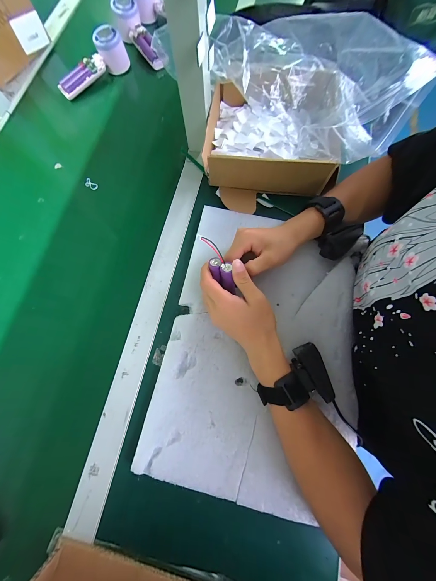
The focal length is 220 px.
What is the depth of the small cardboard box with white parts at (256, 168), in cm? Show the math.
Endpoints: (213, 92), (328, 181)
Real size ≈ 25.7 cm
Apparent size = √((328 − 213)² + (181 − 92)²) = 145 px
Distance = focal length × real size ÷ apparent size = 220 × 25.7 ÷ 145 = 39.0 cm
